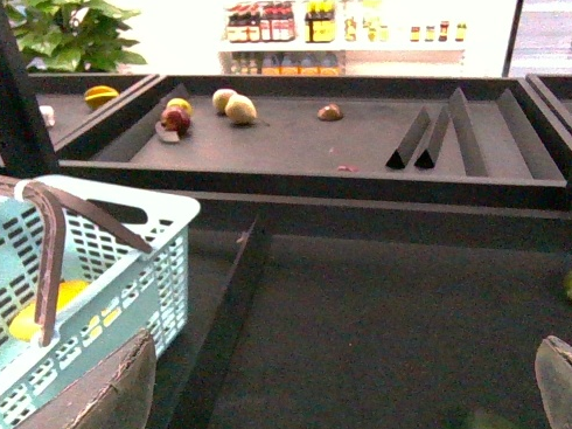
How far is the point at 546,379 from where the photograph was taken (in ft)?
0.297

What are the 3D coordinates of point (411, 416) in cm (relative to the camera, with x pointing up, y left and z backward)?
(-23.9, -14.8, -52.7)

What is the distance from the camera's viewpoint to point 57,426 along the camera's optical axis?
6.9cm

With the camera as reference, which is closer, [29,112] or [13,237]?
[13,237]

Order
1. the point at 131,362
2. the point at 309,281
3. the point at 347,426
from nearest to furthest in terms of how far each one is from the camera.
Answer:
the point at 131,362 < the point at 347,426 < the point at 309,281

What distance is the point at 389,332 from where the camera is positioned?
0.657 m

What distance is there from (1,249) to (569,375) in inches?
26.65

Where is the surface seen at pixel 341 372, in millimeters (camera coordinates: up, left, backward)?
(-208, -73, -598)

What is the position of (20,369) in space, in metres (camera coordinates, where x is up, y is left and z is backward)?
(-0.119, 0.203, -0.354)

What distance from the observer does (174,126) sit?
129.1 centimetres

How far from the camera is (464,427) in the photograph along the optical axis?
18.81 inches

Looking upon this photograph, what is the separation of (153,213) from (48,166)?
0.498m

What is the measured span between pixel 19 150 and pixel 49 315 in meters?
0.672

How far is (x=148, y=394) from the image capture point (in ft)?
0.309

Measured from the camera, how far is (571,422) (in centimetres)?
8.3

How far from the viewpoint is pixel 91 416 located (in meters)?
0.073

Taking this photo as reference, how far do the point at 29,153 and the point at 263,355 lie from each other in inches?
25.14

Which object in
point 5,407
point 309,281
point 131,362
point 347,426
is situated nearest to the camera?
point 131,362

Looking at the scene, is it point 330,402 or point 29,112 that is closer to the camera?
point 330,402

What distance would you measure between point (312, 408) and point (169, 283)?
9.23 inches

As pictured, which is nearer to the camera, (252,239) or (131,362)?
(131,362)

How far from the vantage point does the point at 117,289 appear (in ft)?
1.540

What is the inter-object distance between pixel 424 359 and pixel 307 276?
24.7 cm
